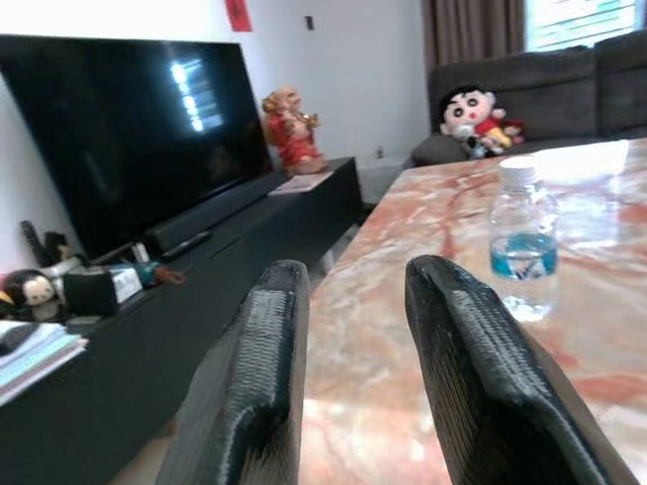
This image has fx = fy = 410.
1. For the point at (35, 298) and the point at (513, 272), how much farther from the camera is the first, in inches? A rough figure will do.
about 28 inches
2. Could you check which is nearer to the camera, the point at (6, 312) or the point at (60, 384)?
the point at (60, 384)
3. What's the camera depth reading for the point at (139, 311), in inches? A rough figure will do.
about 37 inches
